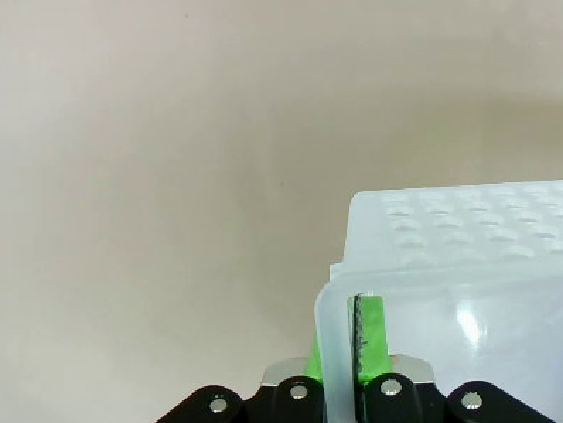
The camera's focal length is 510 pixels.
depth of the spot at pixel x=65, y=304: 13.0 inches
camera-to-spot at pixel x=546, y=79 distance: 7.5 inches
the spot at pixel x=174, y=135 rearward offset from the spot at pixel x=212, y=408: 5.9 inches
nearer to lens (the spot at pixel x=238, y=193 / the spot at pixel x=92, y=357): the spot at pixel x=238, y=193
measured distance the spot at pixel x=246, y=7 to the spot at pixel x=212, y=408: 6.9 inches
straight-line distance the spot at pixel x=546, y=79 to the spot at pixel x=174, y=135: 7.0 inches
